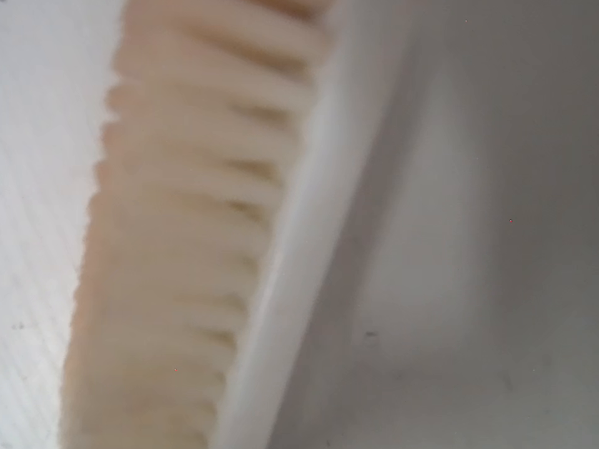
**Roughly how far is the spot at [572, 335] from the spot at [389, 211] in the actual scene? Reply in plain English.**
The direct distance between the spot at [572, 335] and the spot at [389, 211] works out to 4.6 centimeters.

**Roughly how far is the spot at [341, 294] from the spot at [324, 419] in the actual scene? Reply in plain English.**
The direct distance between the spot at [341, 294] and the spot at [324, 419] works out to 2.9 centimeters.

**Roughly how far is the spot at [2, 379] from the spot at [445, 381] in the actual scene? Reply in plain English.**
The direct distance between the spot at [2, 379] and the spot at [445, 381] works out to 9.8 centimeters.

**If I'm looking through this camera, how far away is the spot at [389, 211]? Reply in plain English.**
The z-distance from the camera to the spot at [389, 211] is 8.9 centimeters.

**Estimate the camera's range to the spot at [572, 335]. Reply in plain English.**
The spot at [572, 335] lies at roughly 10.3 centimeters from the camera.

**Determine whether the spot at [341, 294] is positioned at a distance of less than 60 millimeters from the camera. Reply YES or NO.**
NO.

